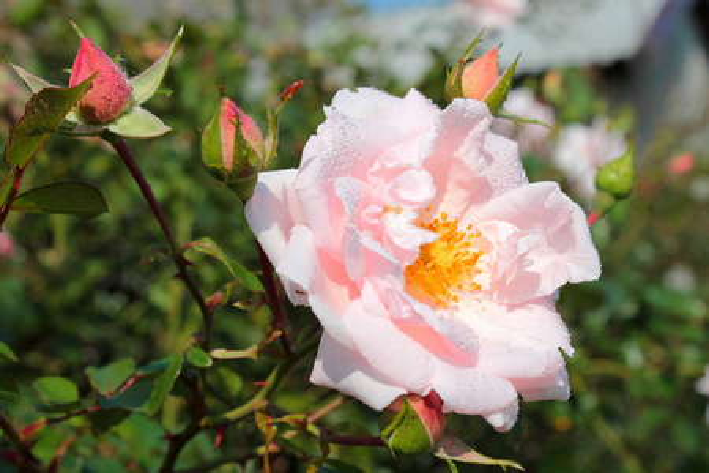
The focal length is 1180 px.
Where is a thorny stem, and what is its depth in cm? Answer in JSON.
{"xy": [166, 230], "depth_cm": 27.5}
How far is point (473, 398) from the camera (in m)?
0.251
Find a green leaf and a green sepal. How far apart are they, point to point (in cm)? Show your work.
Green leaf: pixel (63, 201), depth: about 26.6 cm
Green sepal: pixel (240, 156), depth: about 25.5 cm
Offset across the image: about 4.2 cm
Depth offset = 26.6 - 25.5 = 1.1 cm
Total distance = sqrt(offset across the image^2 + depth offset^2) = sqrt(4.2^2 + 1.1^2) = 4.3 cm
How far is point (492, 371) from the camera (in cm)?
26.1
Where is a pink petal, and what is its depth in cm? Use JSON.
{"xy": [552, 245], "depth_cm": 28.6}
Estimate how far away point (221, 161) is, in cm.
25.6
